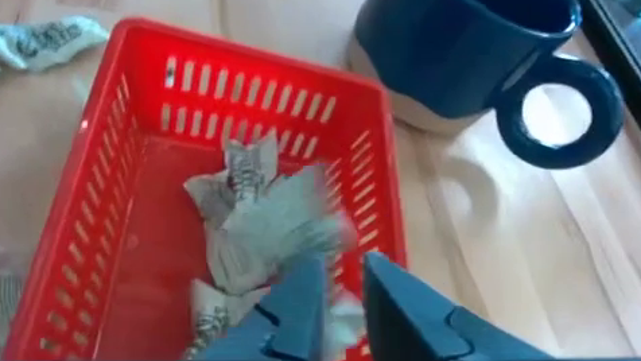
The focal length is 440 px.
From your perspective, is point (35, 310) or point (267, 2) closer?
point (35, 310)

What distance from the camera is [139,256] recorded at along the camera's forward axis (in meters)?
0.174

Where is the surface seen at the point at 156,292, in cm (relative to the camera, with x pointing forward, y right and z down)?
(16.9, -6.4, 4.4)

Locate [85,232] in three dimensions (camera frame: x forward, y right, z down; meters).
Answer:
(0.137, -0.075, 0.016)

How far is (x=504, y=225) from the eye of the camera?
0.261 metres

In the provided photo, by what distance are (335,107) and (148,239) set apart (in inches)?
3.90

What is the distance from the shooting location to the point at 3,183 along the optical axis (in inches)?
6.78

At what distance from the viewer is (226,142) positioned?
0.206 metres

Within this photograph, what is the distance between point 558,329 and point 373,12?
20.1 centimetres

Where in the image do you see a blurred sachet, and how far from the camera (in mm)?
(288, 224), 183 mm

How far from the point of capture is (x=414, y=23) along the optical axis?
0.229 metres

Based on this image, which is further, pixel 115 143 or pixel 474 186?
pixel 474 186

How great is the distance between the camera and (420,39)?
0.230 m

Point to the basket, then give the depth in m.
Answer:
[248, 74], 0.185 m

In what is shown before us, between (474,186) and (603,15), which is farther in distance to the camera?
(603,15)

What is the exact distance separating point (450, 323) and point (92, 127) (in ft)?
0.400

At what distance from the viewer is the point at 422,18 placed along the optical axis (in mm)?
224

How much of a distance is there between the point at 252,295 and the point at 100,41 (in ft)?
0.496

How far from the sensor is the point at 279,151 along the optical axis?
0.218m
